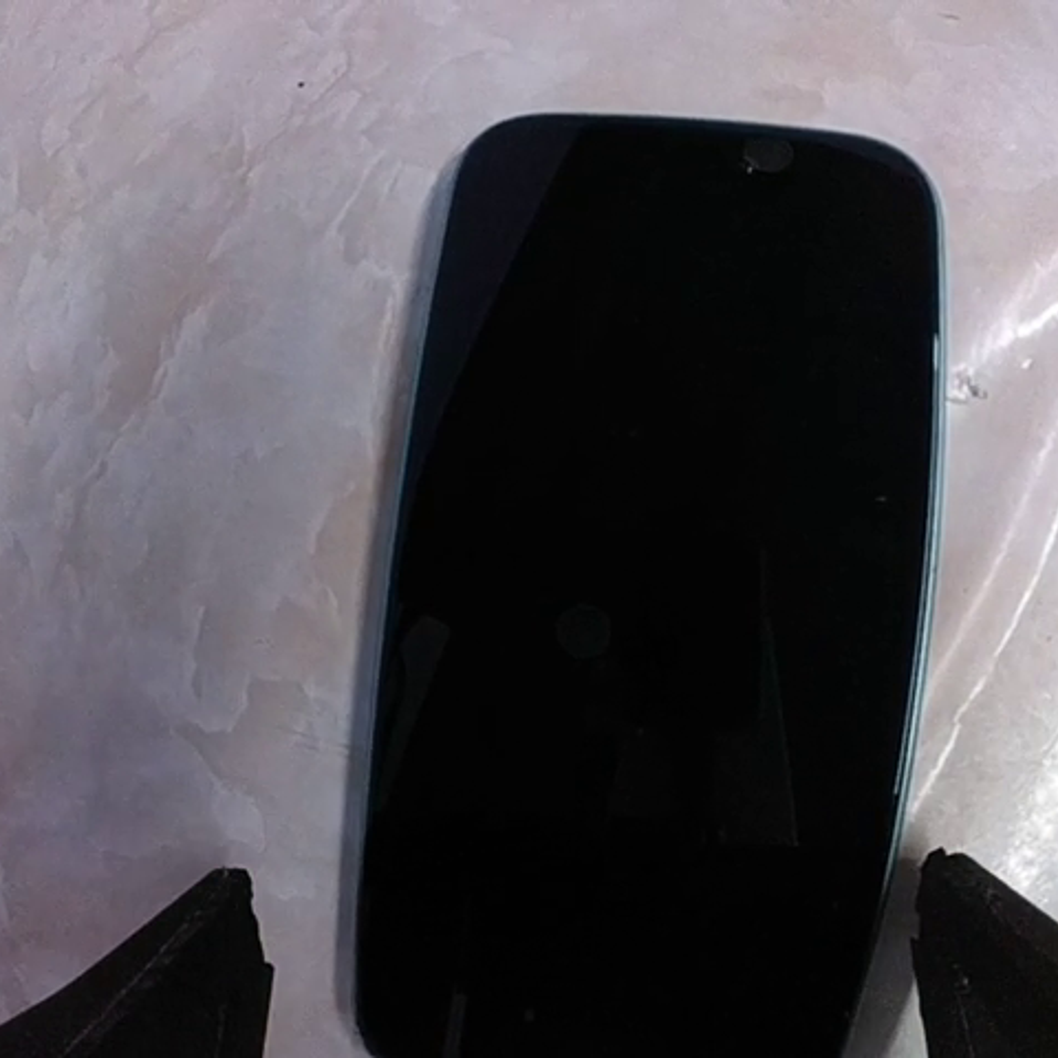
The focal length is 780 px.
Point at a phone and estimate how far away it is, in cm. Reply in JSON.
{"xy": [660, 574], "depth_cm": 9.9}
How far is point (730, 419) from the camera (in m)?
0.099
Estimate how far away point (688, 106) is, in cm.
11.2
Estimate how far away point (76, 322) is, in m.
0.123
